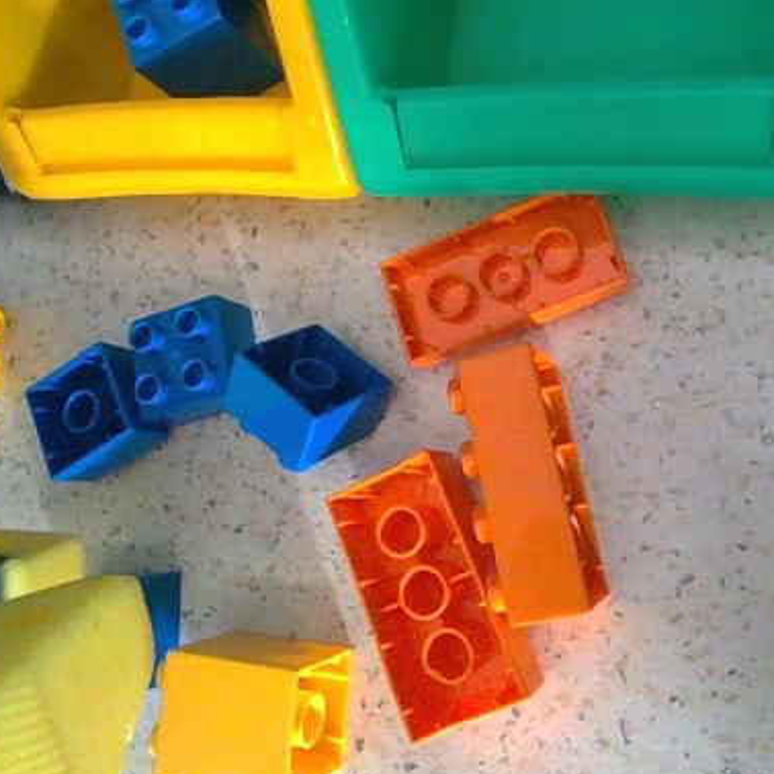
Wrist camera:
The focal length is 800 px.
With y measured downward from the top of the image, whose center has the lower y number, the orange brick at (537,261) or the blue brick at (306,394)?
the orange brick

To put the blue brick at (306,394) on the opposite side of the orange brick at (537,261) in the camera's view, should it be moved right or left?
right

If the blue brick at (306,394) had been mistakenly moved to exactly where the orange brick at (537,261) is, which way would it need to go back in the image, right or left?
left

